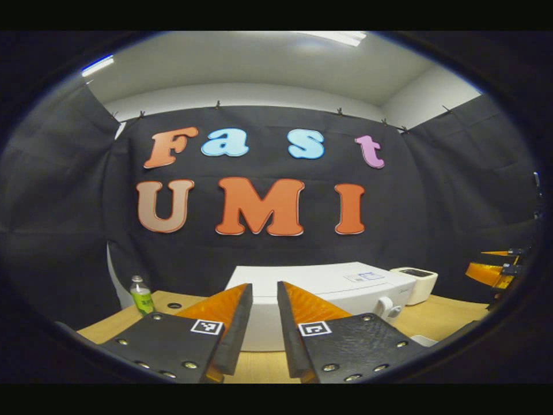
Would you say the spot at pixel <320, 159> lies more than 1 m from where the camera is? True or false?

False.

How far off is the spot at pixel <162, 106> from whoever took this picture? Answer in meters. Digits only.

0.962

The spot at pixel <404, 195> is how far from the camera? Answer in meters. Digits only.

0.764

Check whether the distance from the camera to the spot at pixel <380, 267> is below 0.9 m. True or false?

True.

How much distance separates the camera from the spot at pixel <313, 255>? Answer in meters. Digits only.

0.738

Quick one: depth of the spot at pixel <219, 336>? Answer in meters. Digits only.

0.067

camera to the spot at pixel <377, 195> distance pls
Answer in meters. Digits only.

0.782

